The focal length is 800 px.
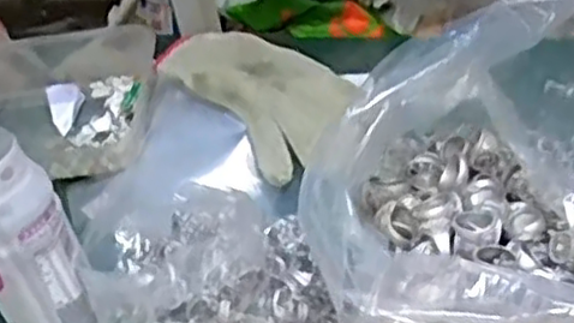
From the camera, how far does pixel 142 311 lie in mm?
510

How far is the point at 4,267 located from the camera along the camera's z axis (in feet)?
1.66

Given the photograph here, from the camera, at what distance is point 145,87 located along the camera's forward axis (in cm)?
75.3

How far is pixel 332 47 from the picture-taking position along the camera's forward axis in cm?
84.5

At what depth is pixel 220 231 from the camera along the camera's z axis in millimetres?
514

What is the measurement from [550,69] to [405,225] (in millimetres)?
319

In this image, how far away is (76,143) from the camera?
0.74m

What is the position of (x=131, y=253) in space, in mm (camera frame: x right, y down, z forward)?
(-107, 65, 558)

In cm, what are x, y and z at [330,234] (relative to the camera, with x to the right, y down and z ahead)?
(2.3, 3.8, 40.7)

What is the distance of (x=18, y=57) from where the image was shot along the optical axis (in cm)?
84.4

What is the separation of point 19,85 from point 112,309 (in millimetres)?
410

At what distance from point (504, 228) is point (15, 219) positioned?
294 mm

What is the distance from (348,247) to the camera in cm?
40.3

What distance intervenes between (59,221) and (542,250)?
0.31 m

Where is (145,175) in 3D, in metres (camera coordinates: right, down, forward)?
(-0.117, 0.013, 0.679)

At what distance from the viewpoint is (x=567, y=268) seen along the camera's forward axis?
45.2 cm
